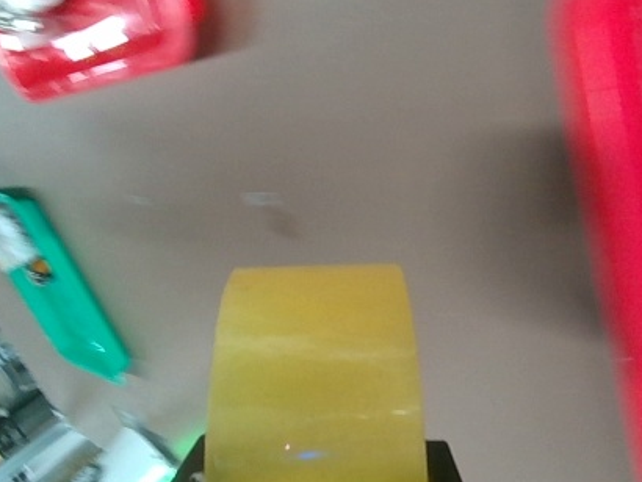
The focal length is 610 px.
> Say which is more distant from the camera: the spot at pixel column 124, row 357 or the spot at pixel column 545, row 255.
spot at pixel column 124, row 357
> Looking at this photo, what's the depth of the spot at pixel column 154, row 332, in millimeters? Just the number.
811
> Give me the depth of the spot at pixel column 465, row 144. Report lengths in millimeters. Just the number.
315
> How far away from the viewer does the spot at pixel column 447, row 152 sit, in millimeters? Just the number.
327
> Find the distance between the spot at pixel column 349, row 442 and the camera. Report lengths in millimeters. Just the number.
134
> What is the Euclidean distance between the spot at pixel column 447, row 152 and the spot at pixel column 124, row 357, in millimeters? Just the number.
747
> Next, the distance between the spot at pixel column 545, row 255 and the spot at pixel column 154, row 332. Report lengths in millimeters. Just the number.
610
